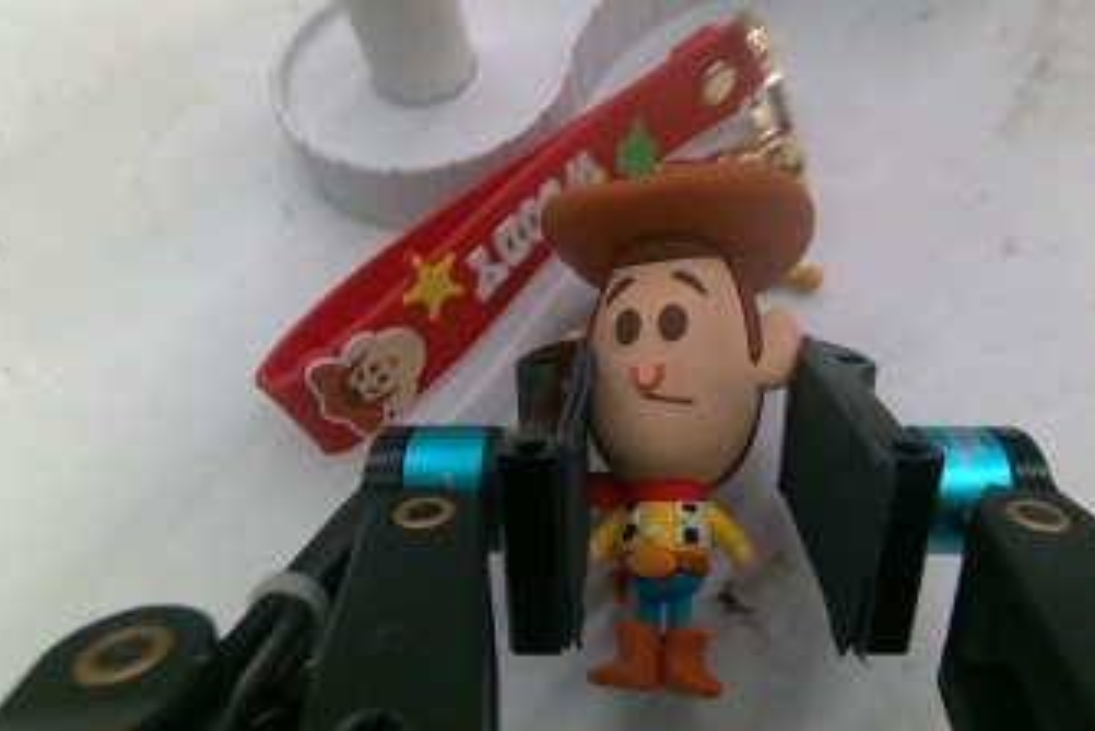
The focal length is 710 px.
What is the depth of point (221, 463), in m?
0.117
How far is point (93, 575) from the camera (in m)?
0.109
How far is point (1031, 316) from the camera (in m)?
0.129
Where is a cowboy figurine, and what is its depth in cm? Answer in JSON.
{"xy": [680, 237], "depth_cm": 9.1}
